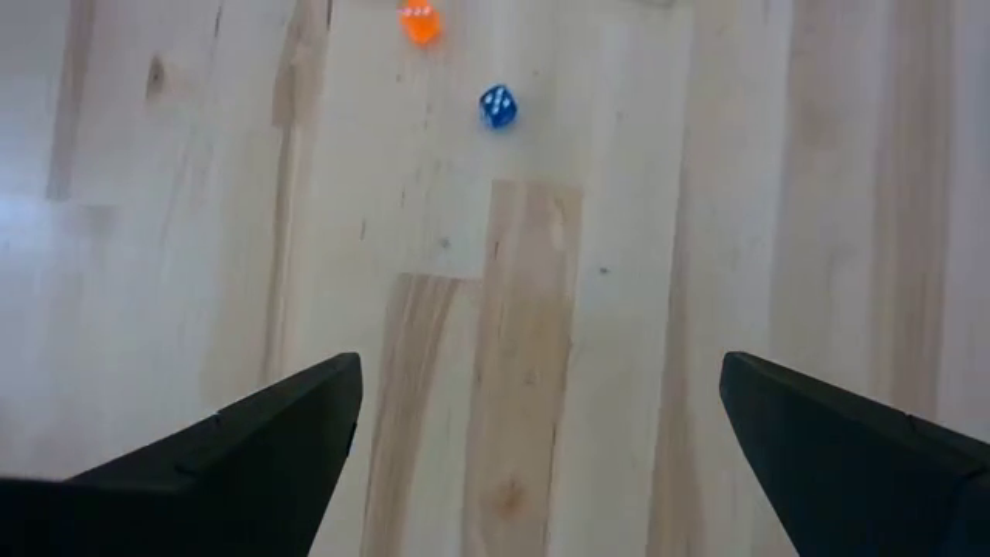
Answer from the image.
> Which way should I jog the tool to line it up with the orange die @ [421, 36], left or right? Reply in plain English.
Going by the photo, left.
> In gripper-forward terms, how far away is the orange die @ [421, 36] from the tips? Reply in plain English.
Close to 16 centimeters.
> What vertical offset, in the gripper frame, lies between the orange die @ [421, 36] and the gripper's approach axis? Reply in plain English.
Roughly 8 centimeters up.
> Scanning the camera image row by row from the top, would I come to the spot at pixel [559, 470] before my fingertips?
No.
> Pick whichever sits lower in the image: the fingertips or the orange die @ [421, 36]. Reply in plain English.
The fingertips are lower in the image.
